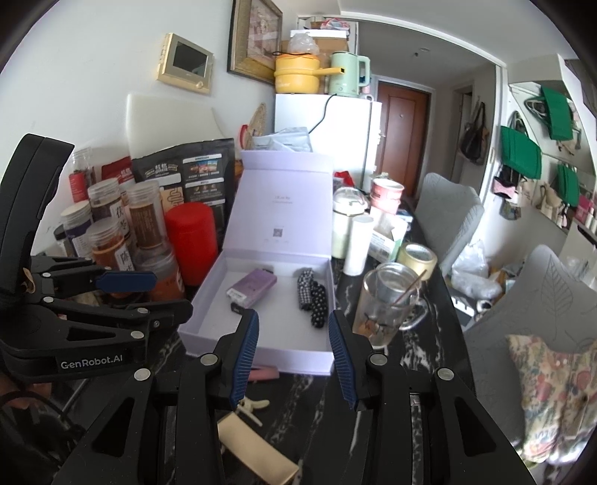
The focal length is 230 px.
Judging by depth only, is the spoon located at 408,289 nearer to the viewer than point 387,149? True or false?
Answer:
True.
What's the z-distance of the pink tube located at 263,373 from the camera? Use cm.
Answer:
28.2 cm.
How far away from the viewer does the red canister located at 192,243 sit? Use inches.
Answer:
15.1 in.
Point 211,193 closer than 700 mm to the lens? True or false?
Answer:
True.
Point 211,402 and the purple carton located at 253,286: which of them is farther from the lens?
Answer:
The purple carton located at 253,286.
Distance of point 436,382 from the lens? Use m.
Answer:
0.060 m.
